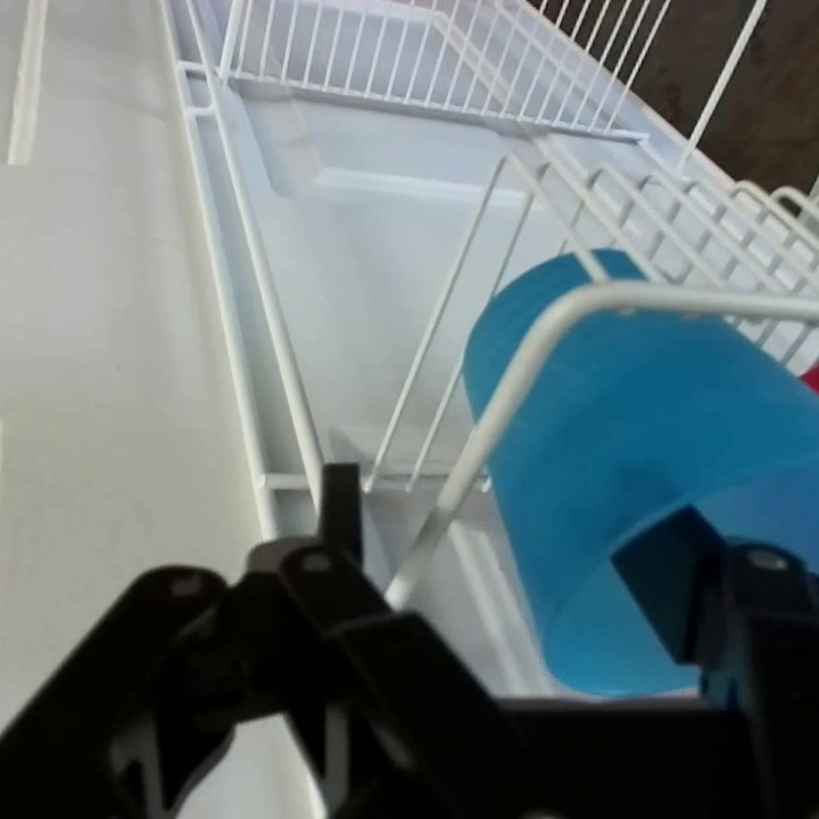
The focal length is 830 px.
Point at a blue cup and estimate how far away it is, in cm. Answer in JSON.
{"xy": [666, 422], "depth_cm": 15.2}
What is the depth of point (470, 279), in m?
0.38
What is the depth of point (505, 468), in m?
0.18
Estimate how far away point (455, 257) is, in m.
0.39
